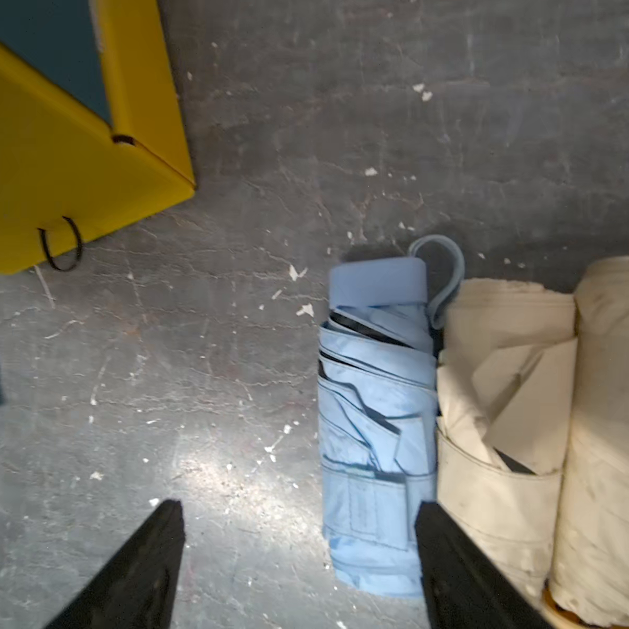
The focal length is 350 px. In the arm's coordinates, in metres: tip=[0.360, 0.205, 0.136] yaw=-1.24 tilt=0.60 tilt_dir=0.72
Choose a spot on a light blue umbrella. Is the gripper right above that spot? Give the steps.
Light blue umbrella: at (376, 346)
Spot straight below the gripper: (359, 439)
Offset right in the picture ~ 0.010 m
Offset up in the picture ~ 0.043 m
Picture right, in the arm's axes = (cos(yaw), sin(yaw)) = (cos(-1.24), sin(-1.24)) = (0.325, -0.946)
Picture up, in the arm's axes = (-sin(yaw), cos(yaw)) = (0.946, 0.325)
Move = offset right * picture right + offset up * picture up = 0.010 * (0.325, -0.946) + 0.043 * (0.946, 0.325) = (0.044, 0.005) m
New position = tip + move = (0.360, 0.205) + (0.044, 0.005) = (0.404, 0.210) m
Distance to move = sqrt(0.044**2 + 0.005**2) = 0.044 m
Lined up (within 0.02 m)? 0.044 >= 0.02, so no
